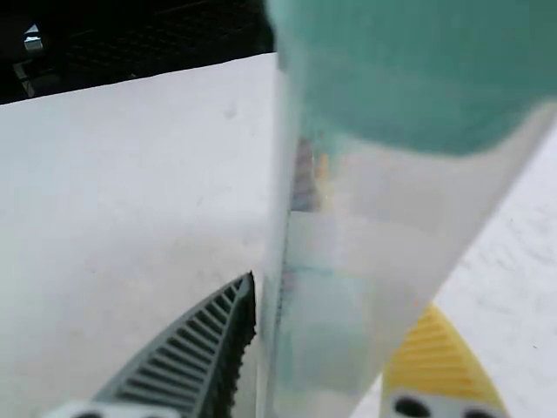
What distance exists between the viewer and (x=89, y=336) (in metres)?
0.238

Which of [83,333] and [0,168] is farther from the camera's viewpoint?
[0,168]

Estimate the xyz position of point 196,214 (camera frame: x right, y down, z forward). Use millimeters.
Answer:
(-63, 2, 301)

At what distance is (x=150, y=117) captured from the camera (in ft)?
1.276

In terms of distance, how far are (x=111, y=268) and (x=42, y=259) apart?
54 mm

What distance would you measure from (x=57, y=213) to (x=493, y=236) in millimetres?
325

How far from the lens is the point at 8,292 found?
263 mm

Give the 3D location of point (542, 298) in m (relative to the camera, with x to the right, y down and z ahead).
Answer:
(0.161, 0.052, 0.239)

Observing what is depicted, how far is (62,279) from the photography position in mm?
268

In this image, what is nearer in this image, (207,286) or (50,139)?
(207,286)

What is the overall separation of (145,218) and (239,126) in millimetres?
129

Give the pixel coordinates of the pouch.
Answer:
(392,78)

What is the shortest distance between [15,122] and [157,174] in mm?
181

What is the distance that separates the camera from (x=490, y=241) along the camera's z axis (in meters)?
0.271

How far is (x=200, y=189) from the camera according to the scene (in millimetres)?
319

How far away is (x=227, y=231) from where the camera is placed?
287 mm

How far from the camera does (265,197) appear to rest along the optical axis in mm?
309
